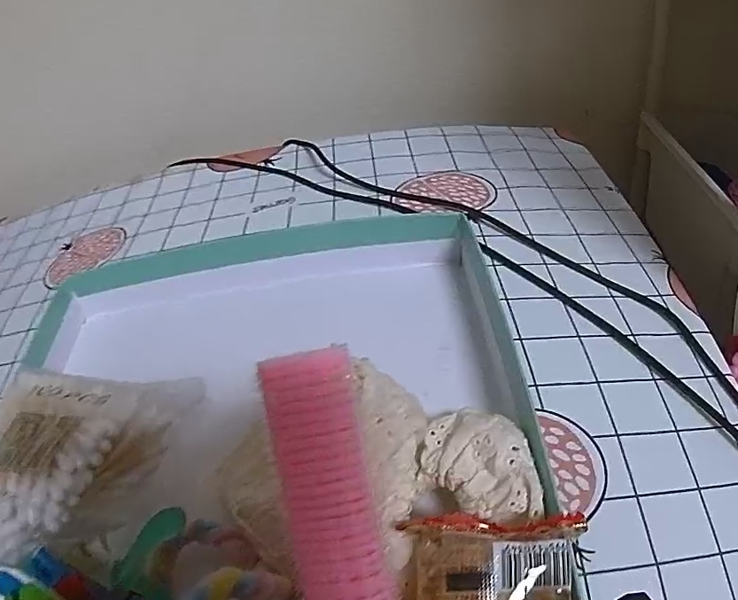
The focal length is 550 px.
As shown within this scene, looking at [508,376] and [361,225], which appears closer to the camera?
[508,376]

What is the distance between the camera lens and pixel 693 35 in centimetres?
38.8

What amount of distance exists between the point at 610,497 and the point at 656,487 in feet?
0.071

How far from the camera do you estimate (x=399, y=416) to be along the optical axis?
0.537ft

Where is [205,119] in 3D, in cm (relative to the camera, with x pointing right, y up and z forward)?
(-14.6, 17.2, 46.8)

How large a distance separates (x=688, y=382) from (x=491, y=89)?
1.087ft

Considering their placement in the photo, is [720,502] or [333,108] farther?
[333,108]

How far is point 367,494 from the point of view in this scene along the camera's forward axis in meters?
0.118

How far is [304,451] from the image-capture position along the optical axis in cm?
11.6

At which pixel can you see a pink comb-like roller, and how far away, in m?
(333,518), 0.115 m

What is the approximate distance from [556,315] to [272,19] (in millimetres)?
342

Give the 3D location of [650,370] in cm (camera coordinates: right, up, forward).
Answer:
(13.1, -2.7, 23.0)

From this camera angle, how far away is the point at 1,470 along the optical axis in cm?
14.2

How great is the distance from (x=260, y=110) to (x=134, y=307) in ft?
0.812

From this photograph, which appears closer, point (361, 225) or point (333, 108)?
point (361, 225)

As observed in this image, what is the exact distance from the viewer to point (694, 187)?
1.204 feet

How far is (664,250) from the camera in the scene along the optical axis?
45.8 centimetres

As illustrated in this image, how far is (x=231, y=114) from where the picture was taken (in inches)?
18.43

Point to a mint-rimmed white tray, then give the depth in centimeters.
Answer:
(496, 292), 22.9 centimeters
